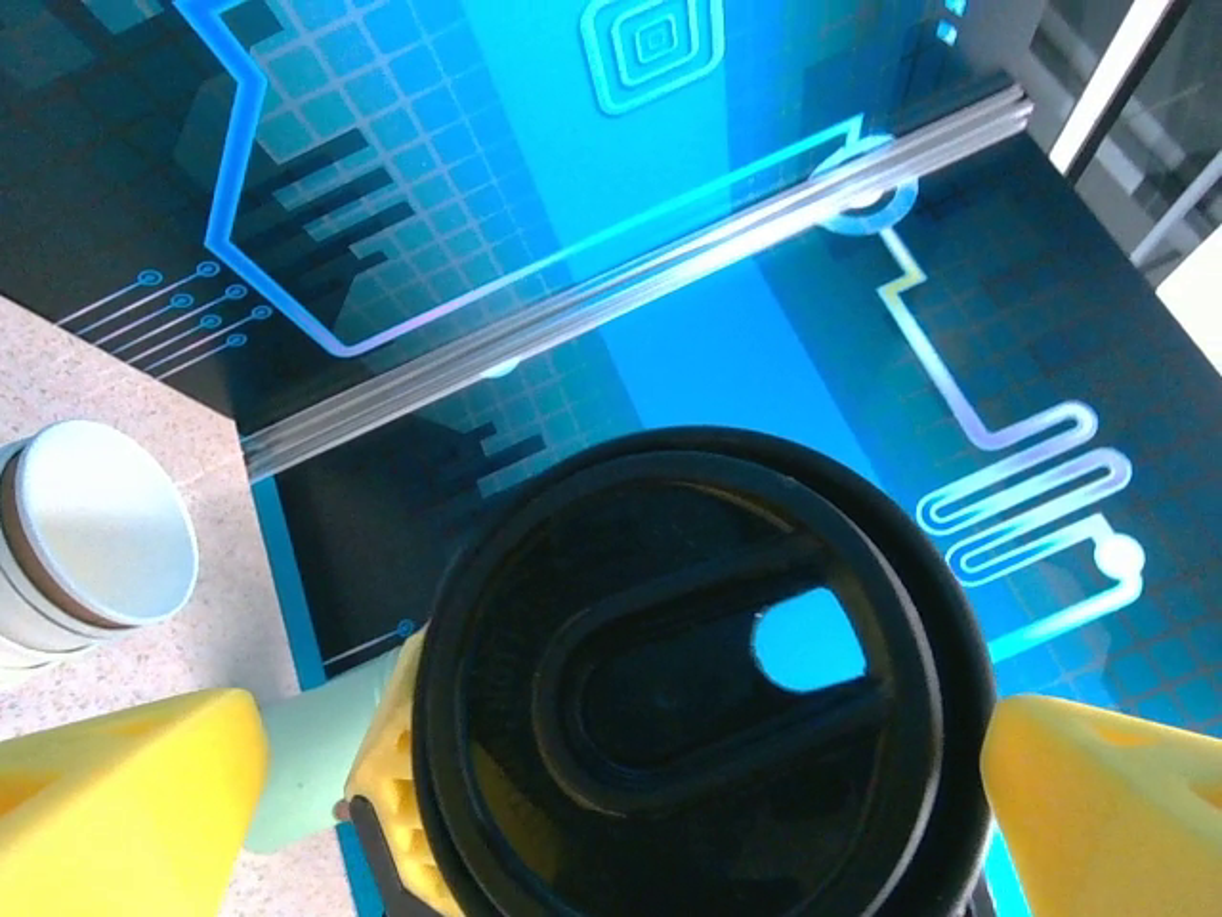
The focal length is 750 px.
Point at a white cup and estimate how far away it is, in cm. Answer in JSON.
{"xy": [86, 545], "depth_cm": 27.9}
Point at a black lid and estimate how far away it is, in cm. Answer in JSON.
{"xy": [707, 652], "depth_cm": 10.4}
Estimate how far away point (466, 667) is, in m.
0.11
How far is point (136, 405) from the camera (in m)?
0.65
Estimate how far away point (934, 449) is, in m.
0.74
